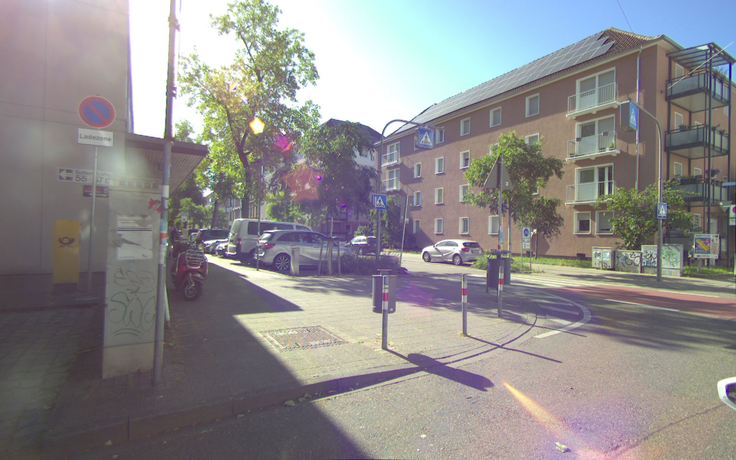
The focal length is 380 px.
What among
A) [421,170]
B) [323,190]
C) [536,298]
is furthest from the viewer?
[421,170]

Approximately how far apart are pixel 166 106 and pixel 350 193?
28.6 feet

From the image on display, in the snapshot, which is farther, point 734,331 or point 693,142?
point 693,142

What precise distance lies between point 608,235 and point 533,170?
8.51 metres

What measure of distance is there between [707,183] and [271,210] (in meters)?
41.0

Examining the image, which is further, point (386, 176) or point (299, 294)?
point (386, 176)

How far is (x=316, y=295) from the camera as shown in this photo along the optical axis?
317 inches

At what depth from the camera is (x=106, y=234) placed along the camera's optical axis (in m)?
3.59

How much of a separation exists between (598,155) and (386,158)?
938 inches

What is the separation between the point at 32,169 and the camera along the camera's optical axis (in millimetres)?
9126

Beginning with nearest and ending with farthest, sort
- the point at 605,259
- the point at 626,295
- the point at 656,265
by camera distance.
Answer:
the point at 626,295
the point at 656,265
the point at 605,259

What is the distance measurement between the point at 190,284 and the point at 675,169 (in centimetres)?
2738

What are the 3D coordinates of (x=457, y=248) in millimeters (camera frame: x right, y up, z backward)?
(4909, -883, -21265)

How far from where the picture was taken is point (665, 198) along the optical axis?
726 inches

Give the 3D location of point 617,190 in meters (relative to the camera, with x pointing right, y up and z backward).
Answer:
(12.48, 2.06, -19.07)

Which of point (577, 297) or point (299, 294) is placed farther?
point (577, 297)

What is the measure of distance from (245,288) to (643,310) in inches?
333

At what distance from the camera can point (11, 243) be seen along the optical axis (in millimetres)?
8936

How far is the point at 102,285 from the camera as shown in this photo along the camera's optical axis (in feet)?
11.6

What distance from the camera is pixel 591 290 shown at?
33.7 ft

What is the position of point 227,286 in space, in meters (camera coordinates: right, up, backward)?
(-3.28, -1.19, -8.63)

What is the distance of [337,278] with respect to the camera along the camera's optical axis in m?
11.0

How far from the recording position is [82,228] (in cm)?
964
